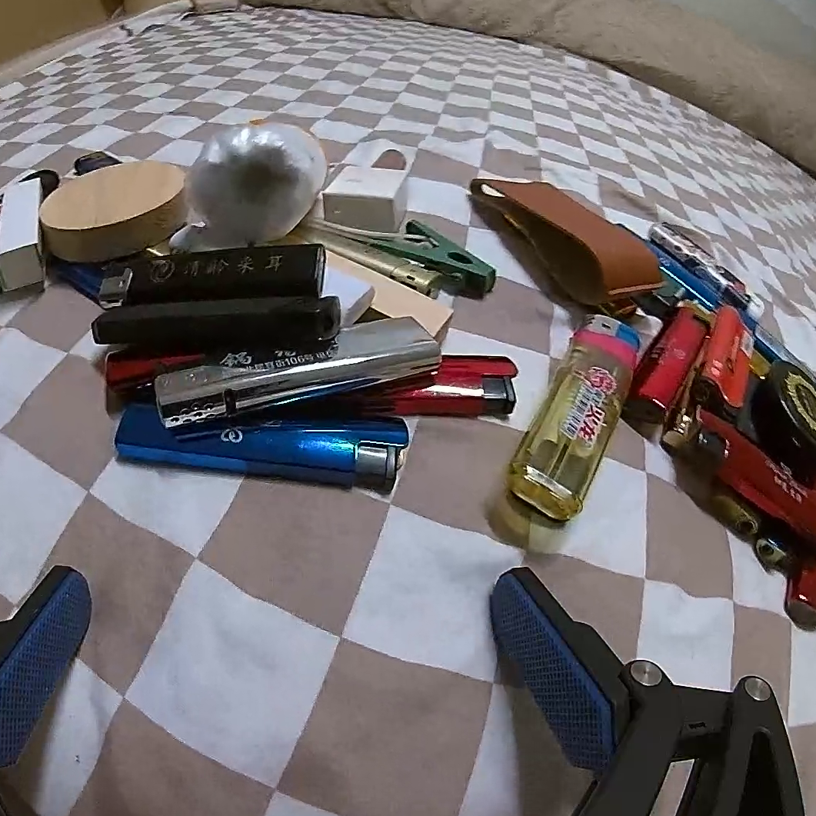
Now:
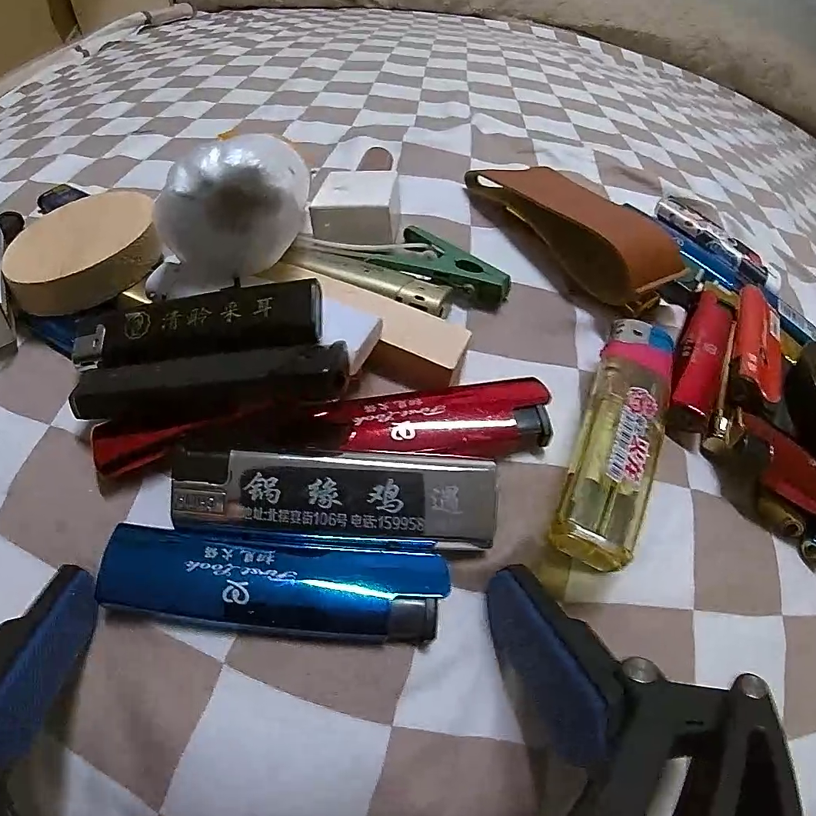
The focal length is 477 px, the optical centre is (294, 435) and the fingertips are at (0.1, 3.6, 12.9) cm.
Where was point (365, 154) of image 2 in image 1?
[381, 155]
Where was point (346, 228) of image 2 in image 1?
[354, 215]
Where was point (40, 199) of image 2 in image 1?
[76, 163]
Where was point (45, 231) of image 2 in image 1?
[82, 187]
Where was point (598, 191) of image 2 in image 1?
[595, 210]
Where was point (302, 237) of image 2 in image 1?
[314, 218]
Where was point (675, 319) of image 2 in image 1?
[651, 328]
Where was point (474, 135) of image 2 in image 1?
[486, 149]
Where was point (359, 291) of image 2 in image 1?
[357, 267]
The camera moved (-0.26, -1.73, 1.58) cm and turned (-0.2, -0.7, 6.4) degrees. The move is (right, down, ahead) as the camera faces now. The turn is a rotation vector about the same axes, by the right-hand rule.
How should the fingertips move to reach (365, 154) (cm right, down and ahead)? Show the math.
Match in image 1: (381, 155)
Lens distortion: too large to triangulate
Depth by eye ~ 20.9 cm
Right of the camera ~ 3.6 cm
Down from the camera ~ -14.2 cm
Offset = (right, down, depth) - fingertips = (3.6, -14.2, 20.9) - (0.1, 3.6, 12.9) = (3.5, -17.8, 8.0) cm
Between the fingers? no
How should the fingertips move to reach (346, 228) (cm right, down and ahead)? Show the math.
Match in image 1: (354, 215)
Lens distortion: too large to triangulate
Depth by eye ~ 16.4 cm
Right of the camera ~ 1.9 cm
Down from the camera ~ -7.7 cm
Offset = (right, down, depth) - fingertips = (1.9, -7.7, 16.4) - (0.1, 3.6, 12.9) = (1.8, -11.3, 3.5) cm
Between the fingers? no
